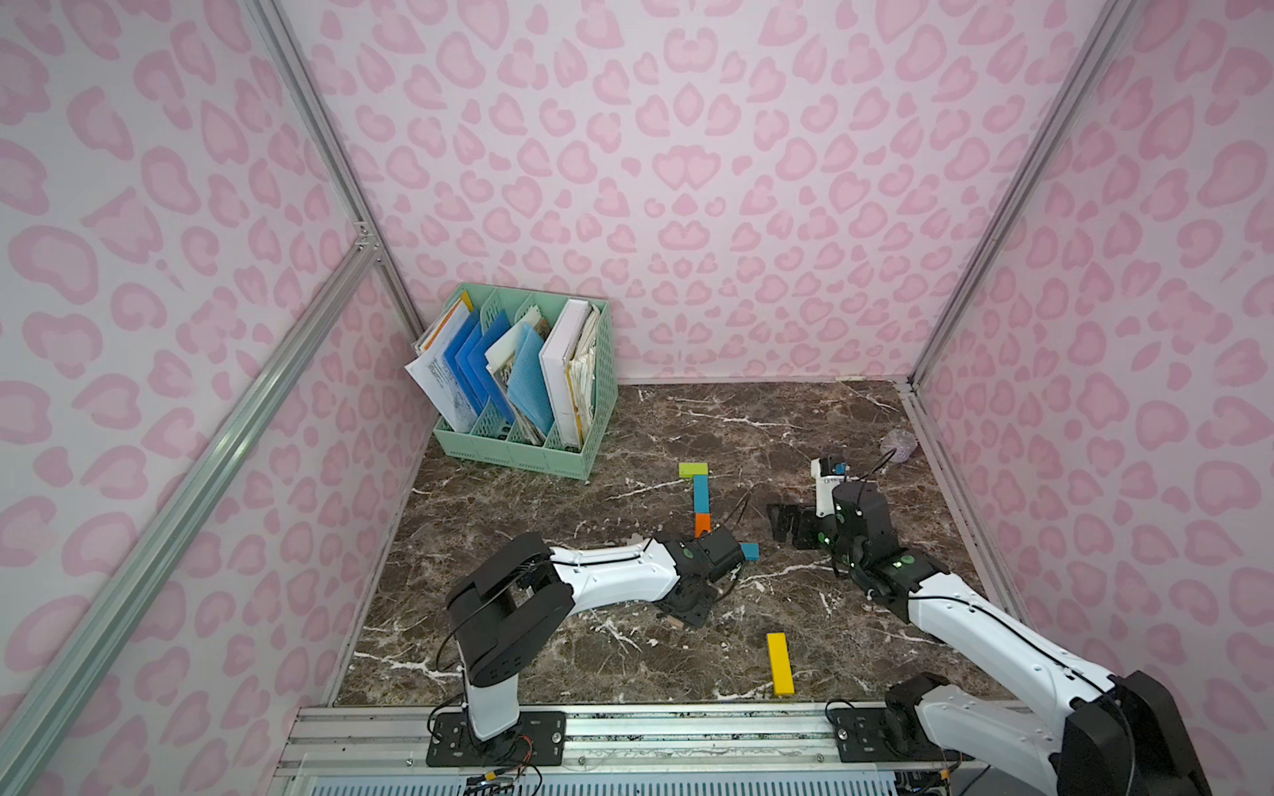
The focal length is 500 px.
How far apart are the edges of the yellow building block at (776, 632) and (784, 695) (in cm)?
9.3
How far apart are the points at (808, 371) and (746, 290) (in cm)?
30.7
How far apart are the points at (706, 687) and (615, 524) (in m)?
0.335
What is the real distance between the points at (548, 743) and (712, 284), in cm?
89.6
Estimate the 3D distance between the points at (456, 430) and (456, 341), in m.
0.181
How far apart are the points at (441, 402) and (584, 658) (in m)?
0.555
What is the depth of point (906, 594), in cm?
58.0
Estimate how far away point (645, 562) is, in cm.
59.0
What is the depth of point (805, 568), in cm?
92.6
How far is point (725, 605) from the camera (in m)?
0.884
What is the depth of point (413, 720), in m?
0.784
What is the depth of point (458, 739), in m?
0.747
